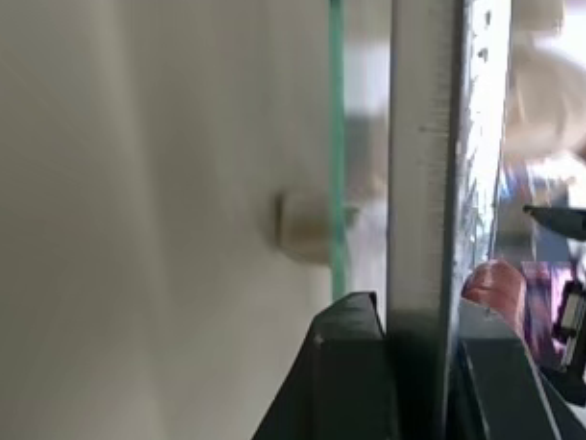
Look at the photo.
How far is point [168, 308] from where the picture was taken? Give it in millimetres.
153
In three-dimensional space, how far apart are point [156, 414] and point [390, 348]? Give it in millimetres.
88
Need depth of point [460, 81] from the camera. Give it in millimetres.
64
